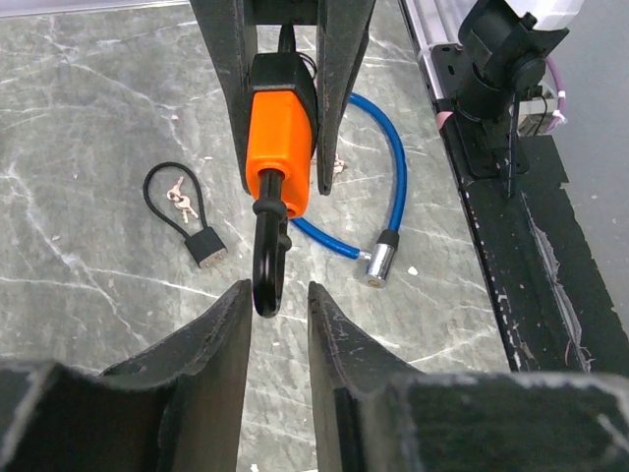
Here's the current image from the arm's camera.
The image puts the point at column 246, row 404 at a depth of 0.394 meters.
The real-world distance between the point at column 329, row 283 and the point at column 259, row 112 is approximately 0.322 meters.
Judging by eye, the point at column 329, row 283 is 0.443 meters from the camera.
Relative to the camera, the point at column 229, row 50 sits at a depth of 0.142 meters.
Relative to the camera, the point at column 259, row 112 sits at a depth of 0.135 meters.
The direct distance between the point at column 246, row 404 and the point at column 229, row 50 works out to 0.337 meters.
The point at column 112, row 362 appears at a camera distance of 0.402 meters.
